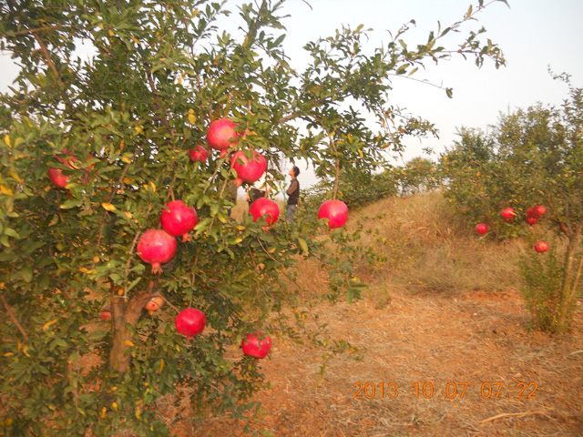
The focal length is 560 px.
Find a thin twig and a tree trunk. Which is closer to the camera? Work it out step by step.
Thin twig: at (514, 414), depth ≈ 228.5 cm
Tree trunk: at (122, 330), depth ≈ 157.9 cm
Compare the depths: 157.9 < 228.5
Closer: tree trunk
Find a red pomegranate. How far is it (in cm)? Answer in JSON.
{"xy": [157, 248], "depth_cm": 127.0}
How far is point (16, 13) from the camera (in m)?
1.403
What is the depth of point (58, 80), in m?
1.392
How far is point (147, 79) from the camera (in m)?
1.424
